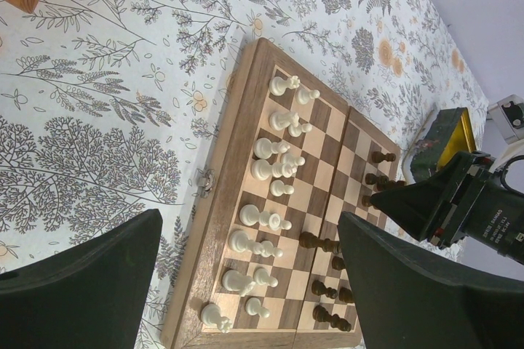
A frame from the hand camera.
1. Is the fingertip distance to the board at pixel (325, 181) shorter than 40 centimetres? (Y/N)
Y
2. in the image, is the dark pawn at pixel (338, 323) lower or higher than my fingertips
lower
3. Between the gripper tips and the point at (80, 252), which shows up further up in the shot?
the gripper tips
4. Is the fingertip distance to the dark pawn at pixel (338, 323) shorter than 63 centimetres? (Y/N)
Y
